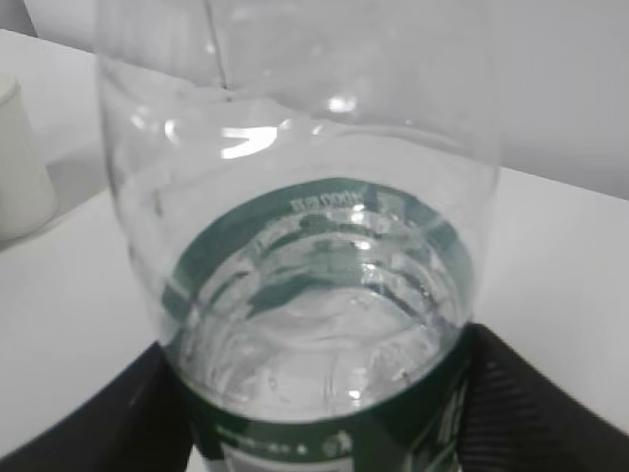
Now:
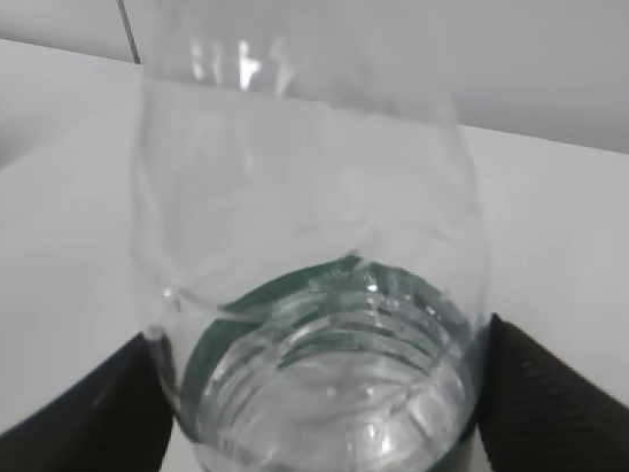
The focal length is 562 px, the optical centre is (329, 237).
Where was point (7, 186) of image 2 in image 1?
[105, 214]
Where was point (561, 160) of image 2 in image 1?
[616, 222]
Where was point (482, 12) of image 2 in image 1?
[547, 74]
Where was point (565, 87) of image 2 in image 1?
[623, 149]
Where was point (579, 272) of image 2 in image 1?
[627, 341]
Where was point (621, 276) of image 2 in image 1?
out of view
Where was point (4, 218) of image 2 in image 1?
[104, 246]
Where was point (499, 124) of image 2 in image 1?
[556, 176]
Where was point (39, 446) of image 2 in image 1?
on the gripper
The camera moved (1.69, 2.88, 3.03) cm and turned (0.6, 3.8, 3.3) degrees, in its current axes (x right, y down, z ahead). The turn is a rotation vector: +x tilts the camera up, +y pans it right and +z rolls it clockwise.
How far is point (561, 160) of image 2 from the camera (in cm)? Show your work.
Same point in image 1: (616, 222)
Lens distortion: small
Without the rotation = (616, 222) rotated by (-0.6, -3.8, -3.3) degrees = (569, 213)
Parallax in y = 213 - 160 = 53 px
Pixels from centre = 213 - 237 = -24 px
Depth = (focal length × move down - pixels from centre × move ahead) / parallax = (562 × 2.88 - (-24) × 3.03) / 53 = (1618.56 - (-72.72)) / 53 = 1691.28 / 53 = 31.9 cm
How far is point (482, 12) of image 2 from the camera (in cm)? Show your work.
Same point in image 1: (547, 74)
Lens distortion: small
Without the rotation = (547, 74) rotated by (-0.6, -3.8, -3.3) degrees = (495, 73)
Parallax in y = 73 - 12 = 61 px
Pixels from centre = 73 - 237 = -164 px
Depth = (focal length × move down - pixels from centre × move ahead) / parallax = (562 × 2.88 - (-164) × 3.03) / 61 = (1618.56 - (-496.92)) / 61 = 2115.48 / 61 = 34.7 cm
